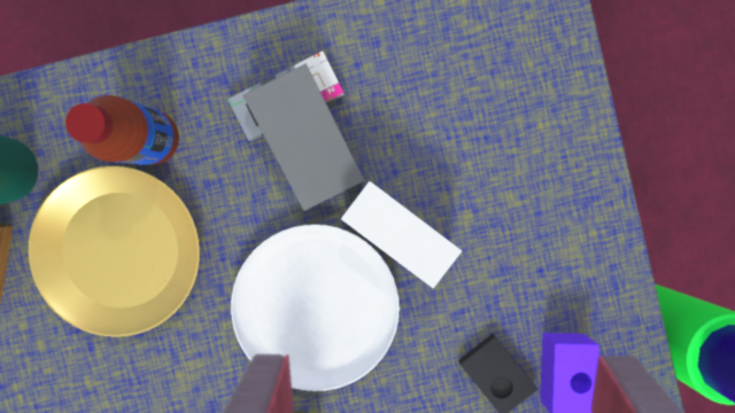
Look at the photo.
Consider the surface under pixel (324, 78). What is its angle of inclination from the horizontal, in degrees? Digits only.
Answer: 0
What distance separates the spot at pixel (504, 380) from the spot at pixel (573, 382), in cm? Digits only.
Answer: 6.5
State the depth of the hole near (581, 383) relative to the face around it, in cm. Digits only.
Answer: 1.7
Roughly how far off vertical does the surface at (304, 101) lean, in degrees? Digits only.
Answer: 82
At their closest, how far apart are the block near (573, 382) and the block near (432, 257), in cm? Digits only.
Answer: 12.9
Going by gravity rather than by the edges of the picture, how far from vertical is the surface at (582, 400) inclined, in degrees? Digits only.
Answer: 90
